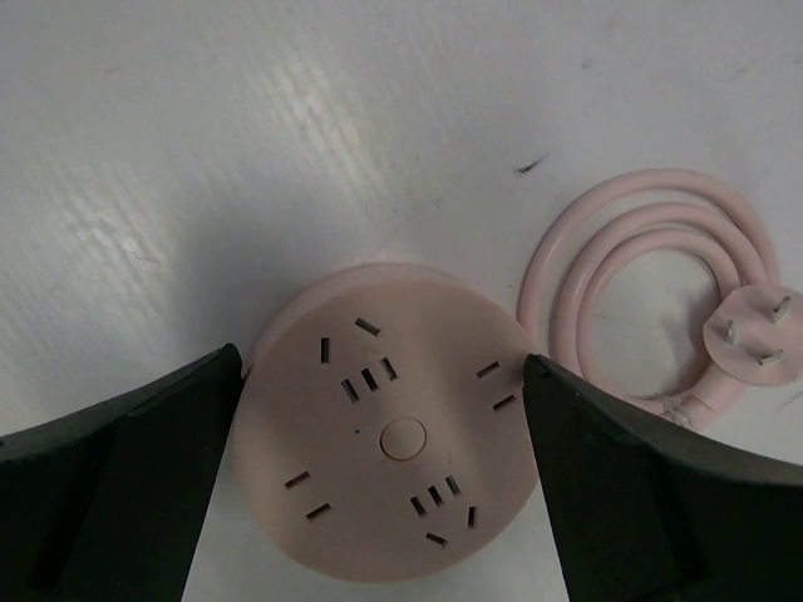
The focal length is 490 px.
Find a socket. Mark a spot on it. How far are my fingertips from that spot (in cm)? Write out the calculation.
Where the fingertips would meet: at (380, 362), depth ≈ 14.9 cm
Socket: at (385, 463), depth ≈ 13.8 cm
Forward = object depth - fingertip depth = 13.8 - 14.9 = -1.1 cm
Right of the fingertips ≈ 0.2 cm
Down from the fingertips ≈ 2.7 cm
Distance = √(forward² + right² + down²) = √((-1.1)² + 0.2² + 2.7²) = 2.9 cm
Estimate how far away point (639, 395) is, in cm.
19.6
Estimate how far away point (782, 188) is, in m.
0.190
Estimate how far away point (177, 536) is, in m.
0.109
